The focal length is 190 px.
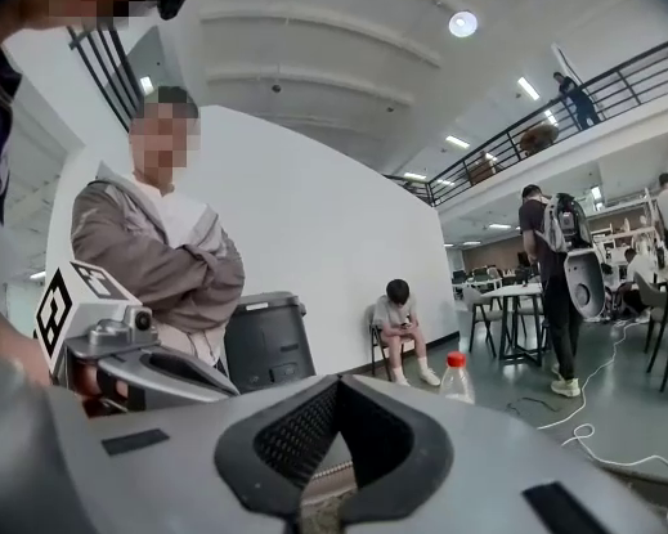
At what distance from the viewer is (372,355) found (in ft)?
6.376

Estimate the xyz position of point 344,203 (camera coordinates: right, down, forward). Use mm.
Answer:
(112, -705, 2117)

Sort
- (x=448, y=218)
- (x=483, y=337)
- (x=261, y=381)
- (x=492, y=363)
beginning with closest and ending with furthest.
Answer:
(x=261, y=381)
(x=492, y=363)
(x=483, y=337)
(x=448, y=218)

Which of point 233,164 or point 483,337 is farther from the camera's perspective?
point 483,337

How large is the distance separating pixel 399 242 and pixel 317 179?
122.3 centimetres

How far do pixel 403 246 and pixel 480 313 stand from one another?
1216mm

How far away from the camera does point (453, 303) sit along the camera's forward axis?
249.8 centimetres

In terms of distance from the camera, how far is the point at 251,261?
172.5 cm

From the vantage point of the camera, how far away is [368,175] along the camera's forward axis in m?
2.283

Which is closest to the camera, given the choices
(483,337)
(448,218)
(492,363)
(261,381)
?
(261,381)

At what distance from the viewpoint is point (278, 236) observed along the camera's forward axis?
6.028 ft

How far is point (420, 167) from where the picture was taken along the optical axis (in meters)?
6.090

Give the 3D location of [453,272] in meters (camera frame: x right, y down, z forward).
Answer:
(4.608, 0.174, 6.752)

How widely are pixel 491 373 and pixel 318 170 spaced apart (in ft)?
8.926

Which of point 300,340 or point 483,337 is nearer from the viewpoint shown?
point 300,340

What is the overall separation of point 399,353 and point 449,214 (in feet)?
12.586

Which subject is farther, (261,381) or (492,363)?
(492,363)

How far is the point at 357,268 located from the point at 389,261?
1.424ft

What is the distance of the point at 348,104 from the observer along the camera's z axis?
13.347ft

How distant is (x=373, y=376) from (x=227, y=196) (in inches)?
94.36

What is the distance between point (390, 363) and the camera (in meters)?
1.617

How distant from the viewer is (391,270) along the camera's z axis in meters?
2.236

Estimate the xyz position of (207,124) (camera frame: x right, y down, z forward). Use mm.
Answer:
(-1437, -1626, 1723)
